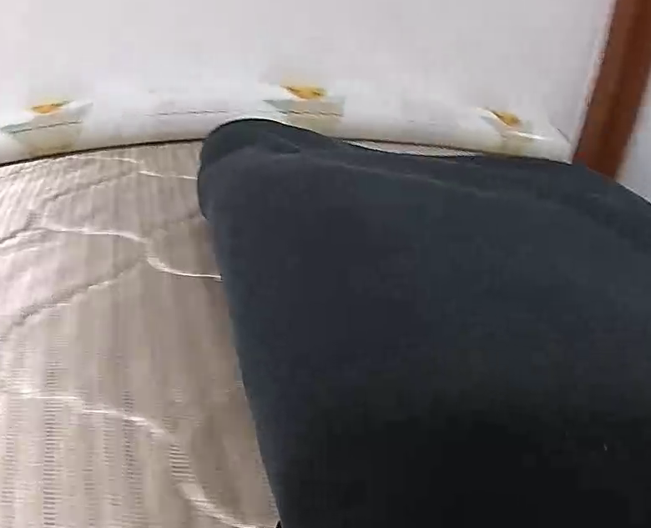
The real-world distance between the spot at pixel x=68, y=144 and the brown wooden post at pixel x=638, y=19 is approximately 0.60 metres.
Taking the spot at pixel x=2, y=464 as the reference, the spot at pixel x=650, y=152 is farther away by 0.43 metres.
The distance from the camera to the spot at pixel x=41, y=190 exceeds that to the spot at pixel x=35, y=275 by 0.09 metres.
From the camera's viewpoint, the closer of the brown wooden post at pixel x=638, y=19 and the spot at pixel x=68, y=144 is the spot at pixel x=68, y=144.
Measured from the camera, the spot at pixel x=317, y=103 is 0.47 metres away.
